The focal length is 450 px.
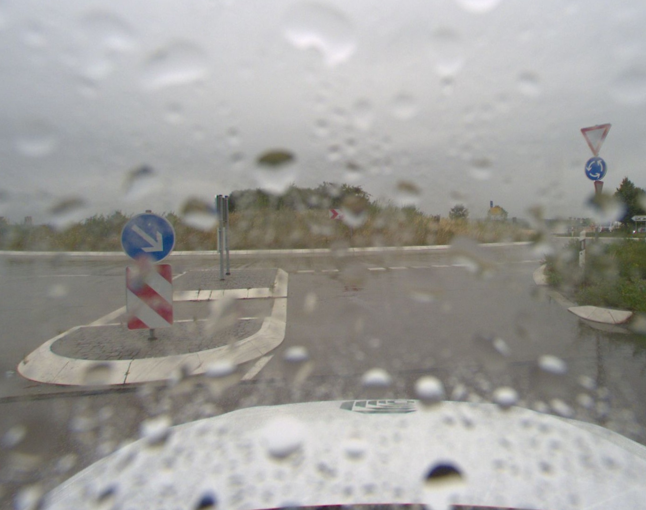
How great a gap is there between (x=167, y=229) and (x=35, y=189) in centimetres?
138

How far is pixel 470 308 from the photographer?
775cm

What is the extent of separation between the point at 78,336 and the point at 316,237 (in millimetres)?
18773

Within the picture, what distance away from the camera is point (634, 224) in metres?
47.7

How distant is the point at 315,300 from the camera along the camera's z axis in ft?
29.8

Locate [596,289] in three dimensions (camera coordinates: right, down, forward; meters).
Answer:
(4.65, 0.58, 7.28)

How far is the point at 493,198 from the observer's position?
62558 mm

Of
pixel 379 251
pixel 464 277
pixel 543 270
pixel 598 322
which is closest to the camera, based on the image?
pixel 598 322

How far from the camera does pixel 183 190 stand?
575cm

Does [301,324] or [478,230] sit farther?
[478,230]

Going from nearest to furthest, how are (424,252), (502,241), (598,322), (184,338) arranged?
1. (184,338)
2. (598,322)
3. (424,252)
4. (502,241)

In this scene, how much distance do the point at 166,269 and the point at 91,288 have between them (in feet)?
2.64

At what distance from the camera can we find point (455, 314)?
7.38m

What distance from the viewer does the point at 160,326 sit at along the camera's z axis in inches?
228

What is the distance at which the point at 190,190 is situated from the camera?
5.73 m

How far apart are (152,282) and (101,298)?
21.8 inches

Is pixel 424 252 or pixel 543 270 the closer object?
pixel 543 270

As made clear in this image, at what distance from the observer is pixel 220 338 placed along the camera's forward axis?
578cm

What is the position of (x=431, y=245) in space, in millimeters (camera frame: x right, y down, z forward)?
(5819, -539, 23352)

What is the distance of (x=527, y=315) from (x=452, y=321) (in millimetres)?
1398

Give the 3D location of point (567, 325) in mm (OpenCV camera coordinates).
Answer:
(3641, 1024, 6440)

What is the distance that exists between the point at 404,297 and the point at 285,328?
3208mm

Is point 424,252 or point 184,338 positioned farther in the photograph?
point 424,252
